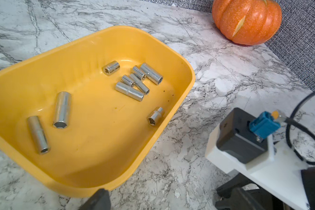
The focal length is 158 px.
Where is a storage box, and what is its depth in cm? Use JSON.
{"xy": [34, 76], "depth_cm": 17.8}
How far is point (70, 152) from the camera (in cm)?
18.6
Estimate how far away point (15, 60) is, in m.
0.23
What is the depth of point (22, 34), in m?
0.26
